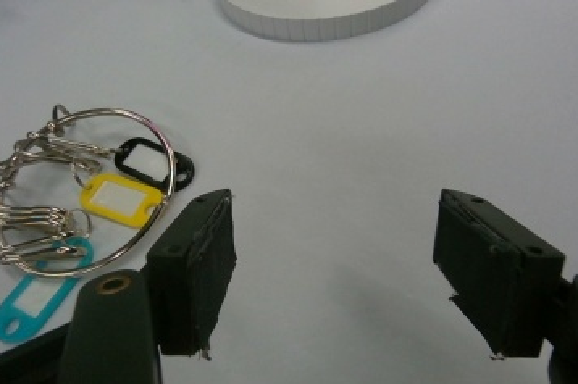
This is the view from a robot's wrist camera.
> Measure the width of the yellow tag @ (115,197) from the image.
about 22 millimeters
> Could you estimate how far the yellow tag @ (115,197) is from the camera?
about 175 millimeters
